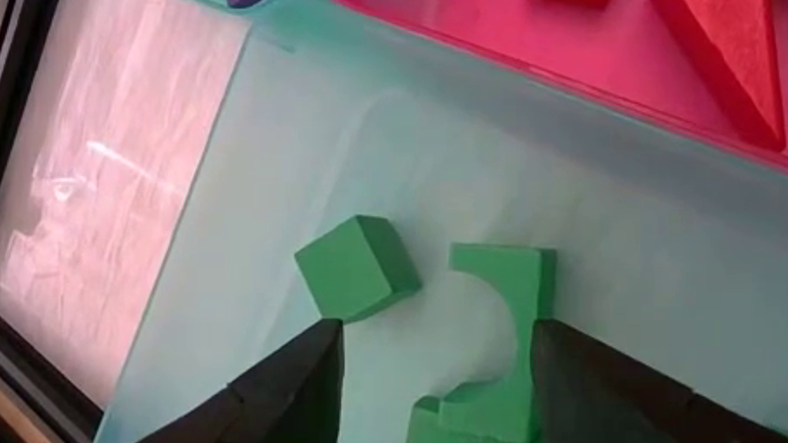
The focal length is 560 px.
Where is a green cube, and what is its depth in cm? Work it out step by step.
Position in the image: (354, 262)
Opposite edges: (310, 292), (403, 246)
Span in the image = √((403 − 310)² + (292 − 246)²) = 104 px
True span ≈ 3.9 cm
Depth = focal length × true span / span in the image = 560 × 3.9 / 104 = 21.0 cm
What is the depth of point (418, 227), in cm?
21.7
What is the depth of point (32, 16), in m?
0.302
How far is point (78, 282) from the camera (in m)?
0.300
